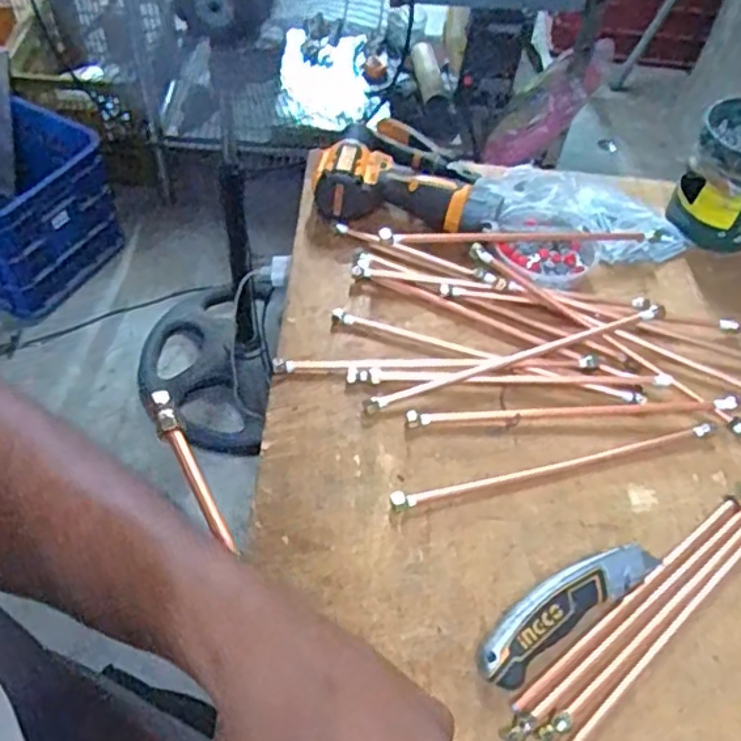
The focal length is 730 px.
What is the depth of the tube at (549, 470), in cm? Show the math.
Opposite edges: (389, 502), (711, 432)
Physical size across the line of sight ≈ 29.1 cm
Size in the image = sqrt((711 - 389)^2 + (502 - 432)^2) = 330 px
Distance from the camera = focal length * physical size / size in the image = 730 * 29.1 / 330 = 64.4 cm
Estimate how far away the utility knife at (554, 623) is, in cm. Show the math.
Opposite edges: (482, 676), (633, 544)
Physical size across the line of sight ≈ 15.3 cm
Size in the image = sqrt((633 - 482)^2 + (676 - 544)^2) = 201 px
Distance from the camera = focal length * physical size / size in the image = 730 * 15.3 / 201 = 55.6 cm
